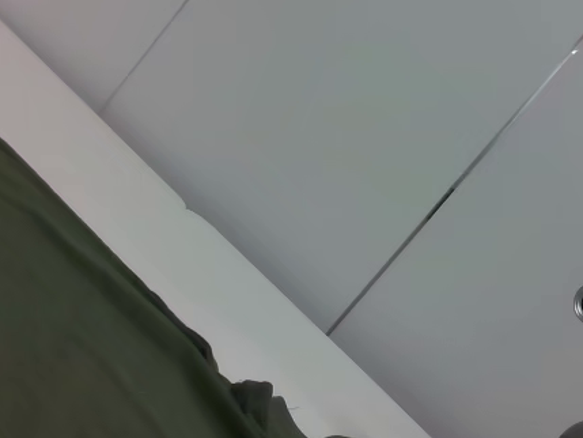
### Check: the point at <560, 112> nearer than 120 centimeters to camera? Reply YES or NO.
YES

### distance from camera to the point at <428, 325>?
87.6 centimeters

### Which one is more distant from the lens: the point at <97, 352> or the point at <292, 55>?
the point at <292, 55>

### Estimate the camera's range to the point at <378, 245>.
89.9 centimeters

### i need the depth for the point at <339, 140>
92.3 centimeters

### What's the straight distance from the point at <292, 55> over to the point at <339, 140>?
11.6 centimeters

